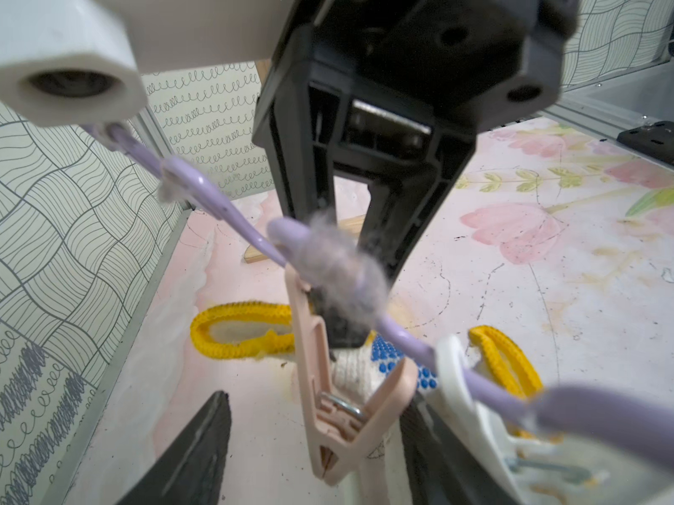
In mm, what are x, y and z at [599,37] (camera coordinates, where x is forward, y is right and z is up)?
(567, 494, 382)

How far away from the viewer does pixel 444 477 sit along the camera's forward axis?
0.237ft

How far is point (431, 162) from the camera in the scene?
0.302ft

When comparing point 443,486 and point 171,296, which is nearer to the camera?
point 443,486

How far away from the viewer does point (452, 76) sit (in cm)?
8.2

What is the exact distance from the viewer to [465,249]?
1.161 ft

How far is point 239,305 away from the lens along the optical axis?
100mm

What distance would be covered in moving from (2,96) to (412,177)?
0.364 ft

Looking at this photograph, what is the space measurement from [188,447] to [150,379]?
29.8 centimetres

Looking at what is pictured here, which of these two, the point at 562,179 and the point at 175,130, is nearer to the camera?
the point at 562,179

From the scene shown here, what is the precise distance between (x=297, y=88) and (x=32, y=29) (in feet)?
0.181

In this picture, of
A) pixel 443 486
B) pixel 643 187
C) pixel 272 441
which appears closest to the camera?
pixel 443 486

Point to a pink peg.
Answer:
(329, 415)

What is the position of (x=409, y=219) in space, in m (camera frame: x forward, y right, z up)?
(0.099, 0.024, 0.011)

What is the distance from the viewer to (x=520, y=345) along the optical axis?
0.863 ft

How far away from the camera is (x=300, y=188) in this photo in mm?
85

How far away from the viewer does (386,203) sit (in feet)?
0.371

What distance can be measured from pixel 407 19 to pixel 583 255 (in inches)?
13.86
